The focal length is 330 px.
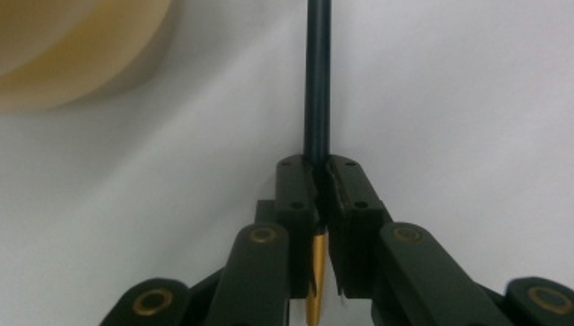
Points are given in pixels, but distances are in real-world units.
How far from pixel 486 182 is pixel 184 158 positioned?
0.374 feet

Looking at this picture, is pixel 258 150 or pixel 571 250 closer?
pixel 258 150

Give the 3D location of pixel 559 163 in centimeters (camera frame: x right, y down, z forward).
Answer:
(10.9, 0.0, 13.1)

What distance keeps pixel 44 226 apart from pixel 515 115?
174 mm

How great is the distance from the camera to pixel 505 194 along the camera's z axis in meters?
0.129

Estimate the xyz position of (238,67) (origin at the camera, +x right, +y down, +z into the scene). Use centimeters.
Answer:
(-1.6, -3.2, 11.1)

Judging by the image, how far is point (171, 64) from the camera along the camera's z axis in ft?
0.354

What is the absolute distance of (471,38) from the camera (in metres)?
0.122

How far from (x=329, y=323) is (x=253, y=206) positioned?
4.9cm

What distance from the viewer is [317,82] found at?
103 millimetres

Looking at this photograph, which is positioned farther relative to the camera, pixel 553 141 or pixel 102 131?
pixel 553 141

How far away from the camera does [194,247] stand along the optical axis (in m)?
0.114

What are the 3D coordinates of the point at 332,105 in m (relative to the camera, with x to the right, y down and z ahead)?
(0.016, -0.020, 0.116)

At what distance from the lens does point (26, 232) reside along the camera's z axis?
0.106m

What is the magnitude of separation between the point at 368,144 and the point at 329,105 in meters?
0.021

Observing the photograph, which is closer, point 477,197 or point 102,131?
point 102,131

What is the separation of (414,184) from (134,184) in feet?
0.327

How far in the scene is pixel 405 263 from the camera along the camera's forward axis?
0.203 feet

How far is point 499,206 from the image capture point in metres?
0.129

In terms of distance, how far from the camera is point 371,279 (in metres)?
0.078

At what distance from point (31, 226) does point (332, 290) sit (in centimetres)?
10.0
